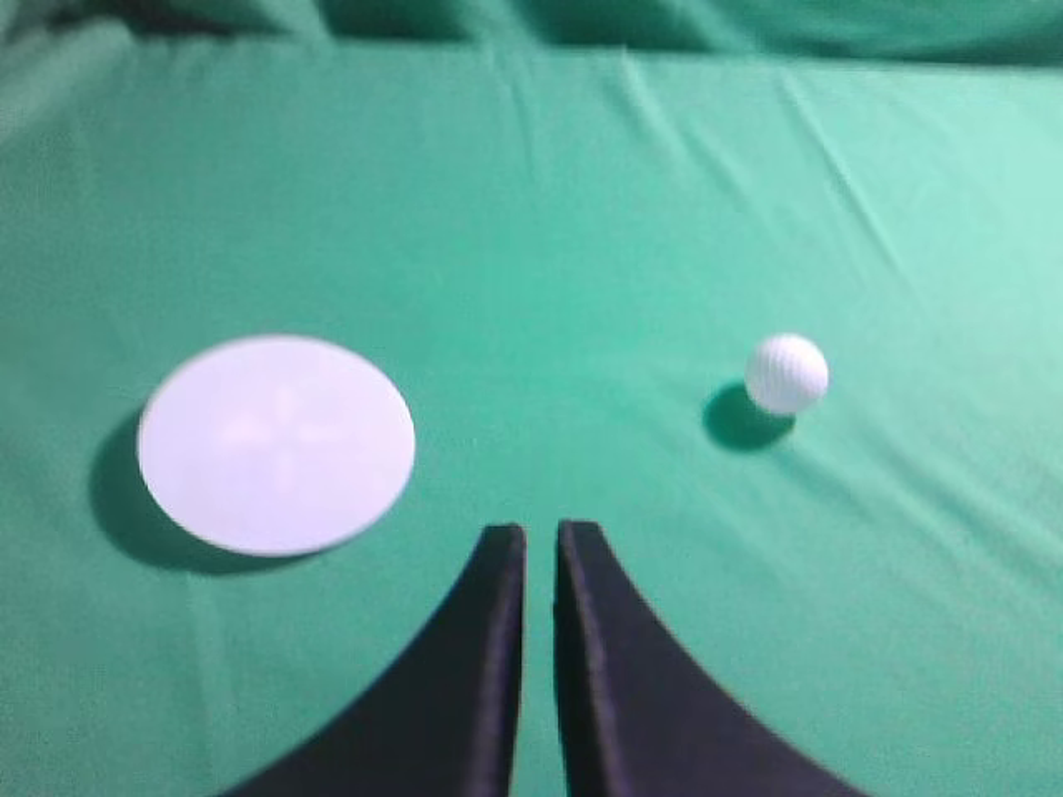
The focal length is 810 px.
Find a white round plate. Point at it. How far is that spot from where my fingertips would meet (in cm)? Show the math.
Where the fingertips would meet: pixel (546, 586), depth ≈ 12.0 cm
White round plate: pixel (274, 440), depth ≈ 37.4 cm
Ahead = object depth - fingertip depth = 37.4 - 12.0 = 25.4 cm
Right of the fingertips ≈ -11.9 cm
Down from the fingertips ≈ 0.0 cm
Total distance = sqrt(ahead^2 + right^2 + down^2) = sqrt(25.4^2 + (-11.9)^2 + 0.0^2) = 28.0 cm
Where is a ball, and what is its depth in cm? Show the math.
Location: (788, 374)
Edges: (746, 374), (827, 374)
Size in pixels = 827 - 746 = 81 px
Physical size ≈ 3.9 cm
Distance from the camera = focal length * physical size / size in pixels = 810 * 3.9 / 81 = 39.0 cm
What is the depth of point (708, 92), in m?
0.66
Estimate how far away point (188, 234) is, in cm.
47.6
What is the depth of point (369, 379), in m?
0.41
